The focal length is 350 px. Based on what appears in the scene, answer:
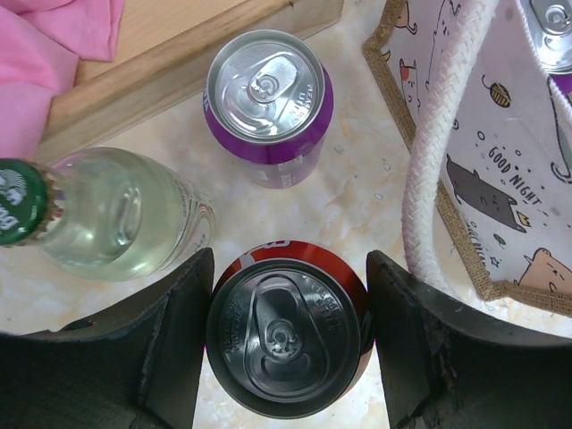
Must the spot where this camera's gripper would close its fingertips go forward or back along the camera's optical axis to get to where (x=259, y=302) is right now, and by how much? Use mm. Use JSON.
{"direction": "back", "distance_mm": 30}

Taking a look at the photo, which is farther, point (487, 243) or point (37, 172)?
point (487, 243)

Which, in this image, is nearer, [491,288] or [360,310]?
[360,310]

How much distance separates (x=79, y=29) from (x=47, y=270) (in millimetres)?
190

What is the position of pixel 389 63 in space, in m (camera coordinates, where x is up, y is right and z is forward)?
(0.117, 0.076, 0.268)

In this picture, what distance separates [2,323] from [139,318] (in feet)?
0.897

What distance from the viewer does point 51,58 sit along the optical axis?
9.47 inches

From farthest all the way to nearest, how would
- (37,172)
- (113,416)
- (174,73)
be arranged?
(174,73) → (37,172) → (113,416)

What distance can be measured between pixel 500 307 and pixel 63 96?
1.135 ft

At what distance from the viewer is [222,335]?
119mm

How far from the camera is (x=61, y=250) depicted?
0.129 m

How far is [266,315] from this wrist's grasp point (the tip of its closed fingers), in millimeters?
35

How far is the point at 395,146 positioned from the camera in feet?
0.902

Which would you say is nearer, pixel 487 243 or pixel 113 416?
pixel 113 416

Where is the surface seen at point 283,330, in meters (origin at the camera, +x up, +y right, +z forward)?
(-0.039, -0.002, 0.118)

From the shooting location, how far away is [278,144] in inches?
6.37

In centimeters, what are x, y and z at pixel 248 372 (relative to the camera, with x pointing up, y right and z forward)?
(-5.3, -1.4, 11.8)

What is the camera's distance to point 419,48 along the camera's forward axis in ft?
0.712

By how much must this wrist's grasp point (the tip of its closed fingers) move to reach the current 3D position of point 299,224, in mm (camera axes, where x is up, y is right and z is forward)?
(12, 6, 123)

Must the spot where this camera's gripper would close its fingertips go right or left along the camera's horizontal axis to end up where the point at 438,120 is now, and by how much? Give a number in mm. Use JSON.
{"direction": "right", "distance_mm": 45}

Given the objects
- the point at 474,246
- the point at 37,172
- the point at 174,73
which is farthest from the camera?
the point at 474,246

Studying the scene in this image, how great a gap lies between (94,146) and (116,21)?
3.97 inches

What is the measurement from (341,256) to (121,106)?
0.194 meters

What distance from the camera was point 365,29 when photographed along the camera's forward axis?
282mm

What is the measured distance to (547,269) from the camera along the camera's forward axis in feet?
0.633

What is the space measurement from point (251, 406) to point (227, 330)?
2.7 cm

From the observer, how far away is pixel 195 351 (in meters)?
0.114
